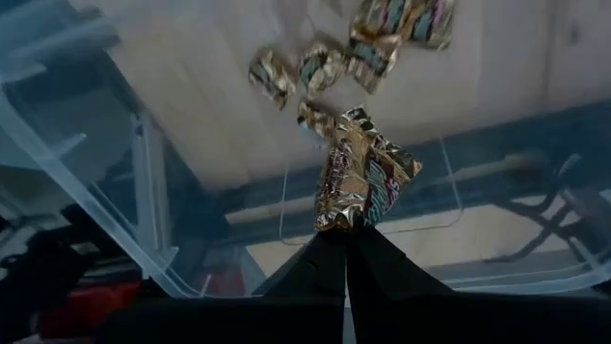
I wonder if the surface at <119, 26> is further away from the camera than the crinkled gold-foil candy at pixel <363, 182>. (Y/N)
Y.
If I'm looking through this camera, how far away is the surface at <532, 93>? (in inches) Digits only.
9.7
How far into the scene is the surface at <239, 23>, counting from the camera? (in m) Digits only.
0.238
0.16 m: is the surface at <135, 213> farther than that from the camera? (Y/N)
Y.
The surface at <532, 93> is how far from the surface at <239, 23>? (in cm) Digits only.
23.7
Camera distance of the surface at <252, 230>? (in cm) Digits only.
36.1
